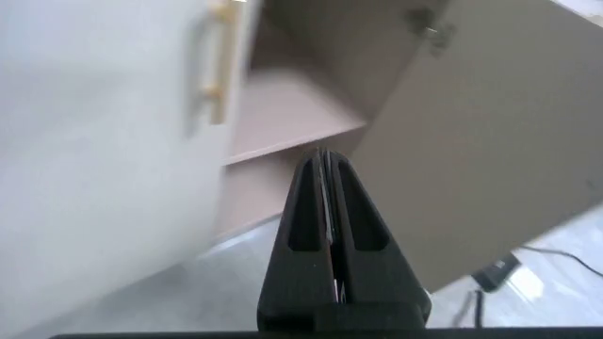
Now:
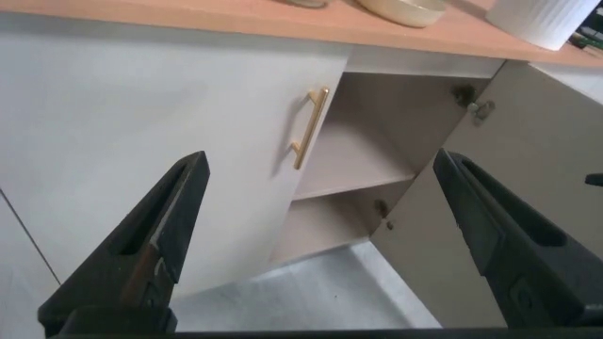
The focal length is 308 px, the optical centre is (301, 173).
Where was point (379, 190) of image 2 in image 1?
[333, 141]
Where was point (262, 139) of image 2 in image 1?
[155, 84]
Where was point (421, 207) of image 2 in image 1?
[378, 156]
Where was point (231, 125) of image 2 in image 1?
[91, 63]
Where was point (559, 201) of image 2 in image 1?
[525, 134]
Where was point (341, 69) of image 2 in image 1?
out of view
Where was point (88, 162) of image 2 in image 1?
out of view
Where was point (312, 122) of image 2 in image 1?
[224, 54]
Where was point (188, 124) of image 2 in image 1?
[1, 62]
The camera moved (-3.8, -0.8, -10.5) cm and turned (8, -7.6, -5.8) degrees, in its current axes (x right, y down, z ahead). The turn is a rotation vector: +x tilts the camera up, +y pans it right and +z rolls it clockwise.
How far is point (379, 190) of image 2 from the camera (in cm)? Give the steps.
Match in image 1: (333, 141)
Lens distortion: small
Corrected for the turn = (333, 141) rotated by (-8, 7.6, 5.8) degrees = (376, 189)
Disparity in x = 376 - 379 = -3 px, too small to triangulate
Estimated depth ≈ 89.9 cm
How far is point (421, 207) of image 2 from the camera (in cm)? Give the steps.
Match in image 1: (378, 156)
Lens distortion: small
Corrected for the turn = (378, 156) rotated by (-8, 7.6, 5.8) degrees = (423, 210)
Disparity in y = 210 - 207 = 3 px, too small to triangulate
Estimated depth ≈ 78.2 cm
